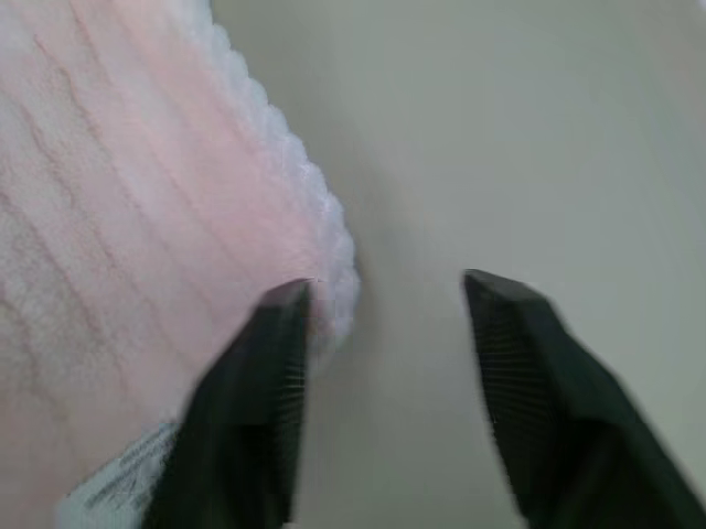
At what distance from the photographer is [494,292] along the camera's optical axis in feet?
0.27

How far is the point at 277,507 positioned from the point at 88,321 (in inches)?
2.28

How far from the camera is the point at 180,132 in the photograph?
0.367 ft

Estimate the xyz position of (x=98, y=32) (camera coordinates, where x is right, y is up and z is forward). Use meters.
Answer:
(-0.066, 0.061, 0.115)

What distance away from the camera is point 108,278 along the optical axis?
98 mm

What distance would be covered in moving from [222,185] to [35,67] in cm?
5.5

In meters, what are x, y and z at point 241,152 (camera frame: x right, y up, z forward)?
(-0.028, 0.028, 0.112)

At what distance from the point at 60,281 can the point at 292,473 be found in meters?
0.07

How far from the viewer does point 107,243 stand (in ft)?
0.33

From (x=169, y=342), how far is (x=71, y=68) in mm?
76

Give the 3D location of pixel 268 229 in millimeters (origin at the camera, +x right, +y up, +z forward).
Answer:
(-20, 8, 107)

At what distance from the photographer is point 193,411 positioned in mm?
64

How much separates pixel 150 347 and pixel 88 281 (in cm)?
2.1

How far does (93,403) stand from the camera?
0.282 feet

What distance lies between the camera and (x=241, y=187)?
10.9 centimetres

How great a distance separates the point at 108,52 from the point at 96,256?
0.187 ft

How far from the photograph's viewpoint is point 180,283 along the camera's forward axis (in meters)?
0.10

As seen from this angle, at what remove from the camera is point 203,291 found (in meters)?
0.10
